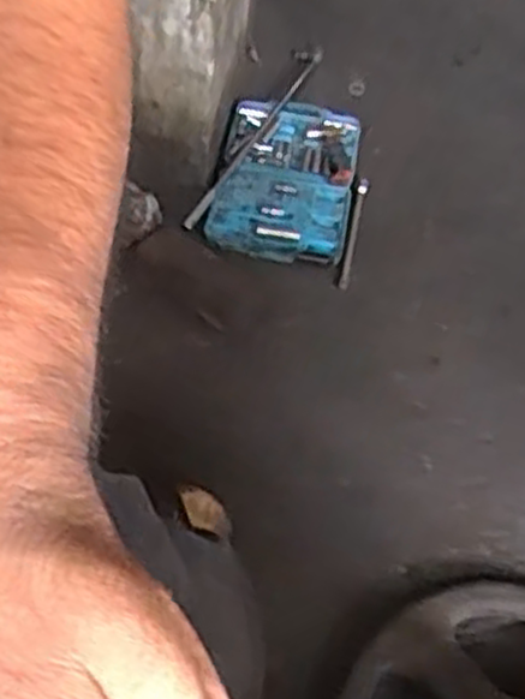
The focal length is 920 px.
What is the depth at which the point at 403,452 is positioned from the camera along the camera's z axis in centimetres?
146.9

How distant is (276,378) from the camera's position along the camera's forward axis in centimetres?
152.0

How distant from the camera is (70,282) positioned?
0.239m

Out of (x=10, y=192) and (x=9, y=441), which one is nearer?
(x=9, y=441)

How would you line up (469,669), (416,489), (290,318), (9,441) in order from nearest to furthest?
(9,441) < (469,669) < (416,489) < (290,318)

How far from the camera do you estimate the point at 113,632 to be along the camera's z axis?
17.8cm

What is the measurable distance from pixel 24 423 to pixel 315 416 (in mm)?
1294

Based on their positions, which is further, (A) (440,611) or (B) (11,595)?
(A) (440,611)

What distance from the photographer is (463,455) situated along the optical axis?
1.461 m

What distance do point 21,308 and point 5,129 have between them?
0.058m

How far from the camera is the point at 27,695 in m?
0.169

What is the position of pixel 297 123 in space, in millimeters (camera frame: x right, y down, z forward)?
(72, -469, 1864)

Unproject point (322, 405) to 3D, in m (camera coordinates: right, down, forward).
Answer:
(0.097, 0.089, 1.506)

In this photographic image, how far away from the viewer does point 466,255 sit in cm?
166.7

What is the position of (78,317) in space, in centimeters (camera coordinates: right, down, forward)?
(-4.8, -0.9, 24.0)

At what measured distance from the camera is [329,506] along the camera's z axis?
4.603ft

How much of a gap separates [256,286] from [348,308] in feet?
0.546

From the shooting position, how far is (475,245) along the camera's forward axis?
1680mm

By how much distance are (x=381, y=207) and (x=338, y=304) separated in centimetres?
39.5

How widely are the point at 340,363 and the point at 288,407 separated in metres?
0.129

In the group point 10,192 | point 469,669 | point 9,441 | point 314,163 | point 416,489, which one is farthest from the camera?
point 314,163

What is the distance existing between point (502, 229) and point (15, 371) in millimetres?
1571

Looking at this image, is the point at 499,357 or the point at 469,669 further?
the point at 499,357
